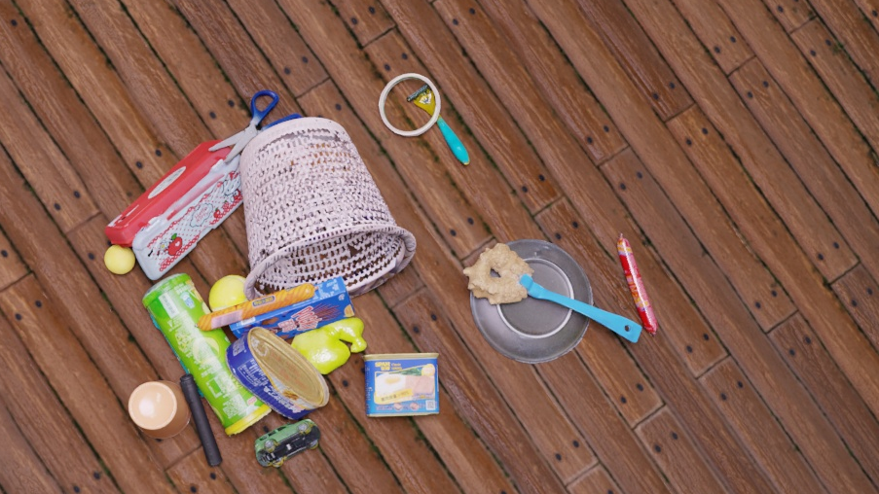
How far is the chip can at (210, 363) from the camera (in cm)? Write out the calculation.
Edges: (160, 280), (251, 426)
True size parallel to the image plane ≈ 22.6 cm
Apparent size = sqrt((251 - 160)^2 + (426 - 280)^2) = 172 px
Focal length ≈ 890 px
Distance = focal length * true size / apparent size = 890 * 22.6 / 172 = 116.9 cm
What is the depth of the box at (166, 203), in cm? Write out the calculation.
Edges: (116, 247), (230, 146)
True size parallel to the image plane ≈ 20.3 cm
Apparent size = sqrt((230 - 116)^2 + (247 - 146)^2) = 152 px
Distance = focal length * true size / apparent size = 890 * 20.3 / 152 = 118.9 cm
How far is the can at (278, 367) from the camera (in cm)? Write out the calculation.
Edges: (237, 339), (318, 408)
True size parallel to the image plane ≈ 13.9 cm
Apparent size = sqrt((318 - 237)^2 + (408 - 339)^2) = 106 px
Distance = focal length * true size / apparent size = 890 * 13.9 / 106 = 116.7 cm
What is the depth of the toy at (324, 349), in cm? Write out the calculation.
Edges: (292, 346), (363, 322)
True size parallel to the image plane ≈ 10.2 cm
Apparent size = sqrt((363 - 292)^2 + (346 - 322)^2) = 75 px
Distance = focal length * true size / apparent size = 890 * 10.2 / 75 = 121.0 cm
